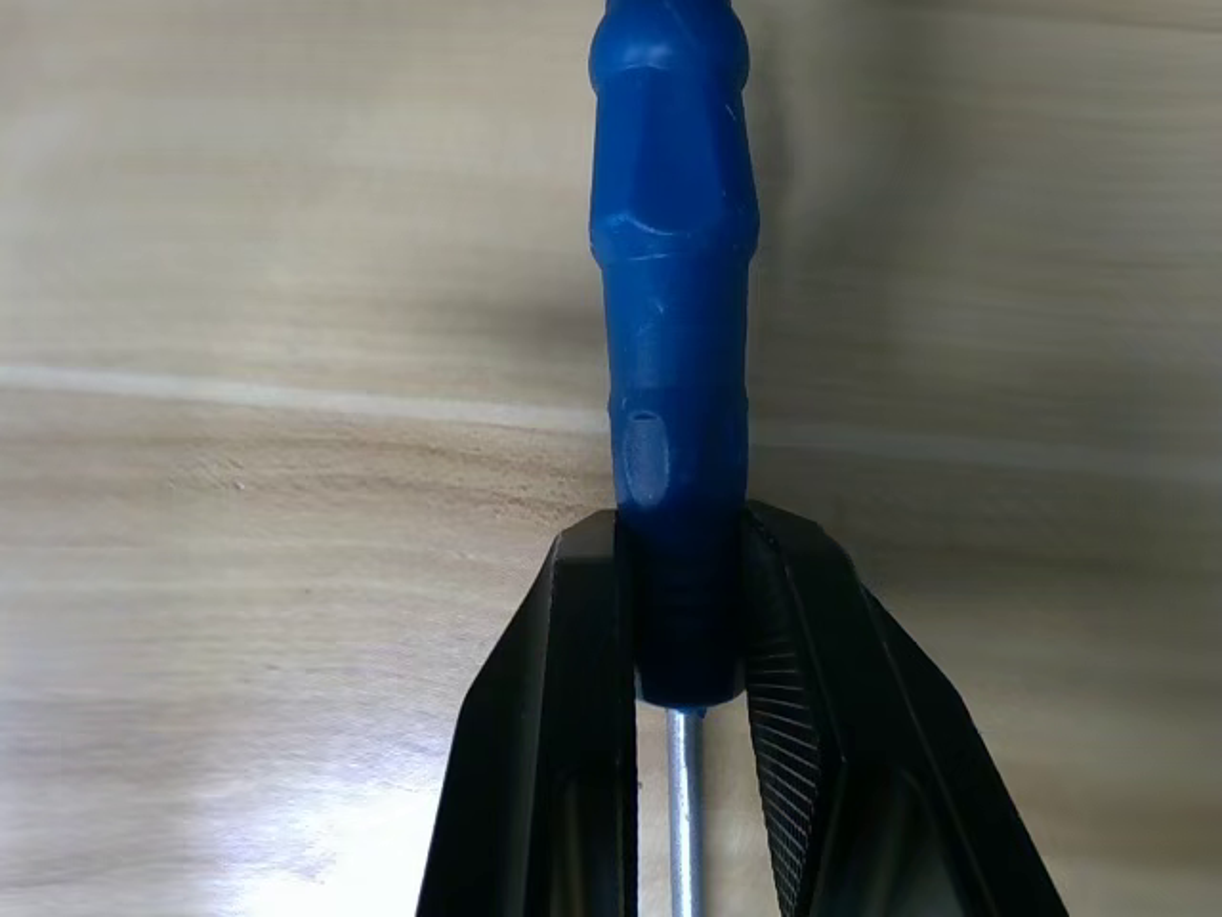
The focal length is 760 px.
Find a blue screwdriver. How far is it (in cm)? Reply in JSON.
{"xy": [674, 346], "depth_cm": 8.8}
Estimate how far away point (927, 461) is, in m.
0.122
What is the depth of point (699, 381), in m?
0.088
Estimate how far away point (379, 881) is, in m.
0.121
